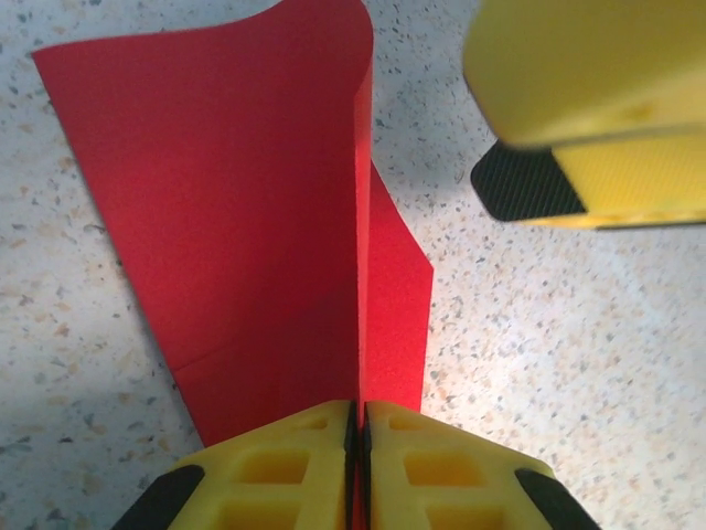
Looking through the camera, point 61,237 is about 104 millimeters away.
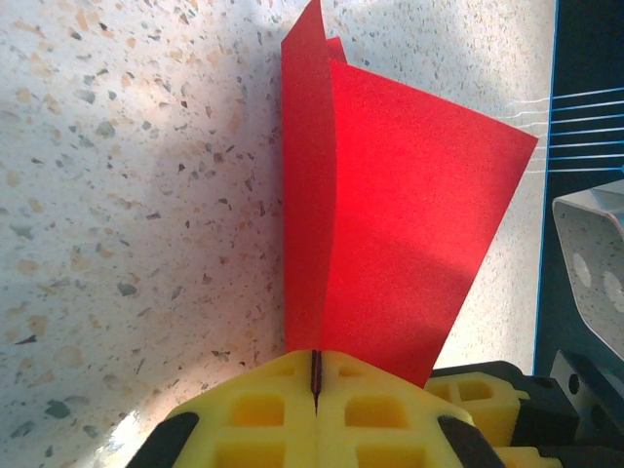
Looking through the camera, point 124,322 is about 85 millimeters away.
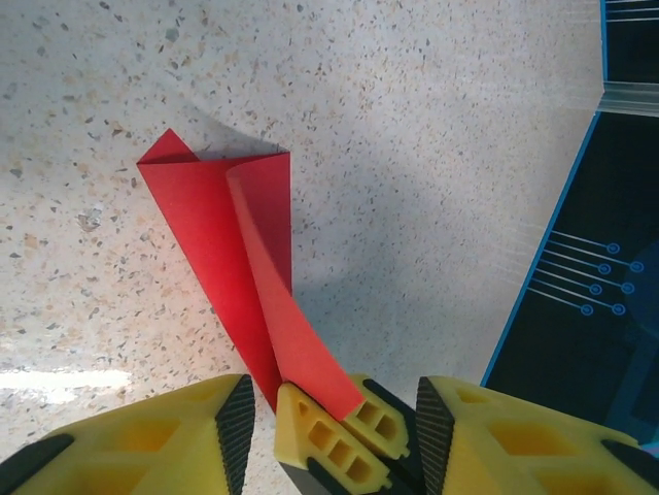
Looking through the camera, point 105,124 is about 135 millimeters away.
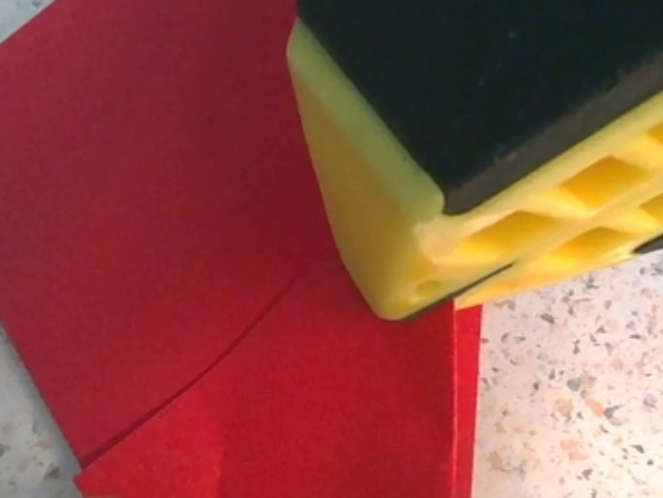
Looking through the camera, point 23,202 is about 152 millimeters away.
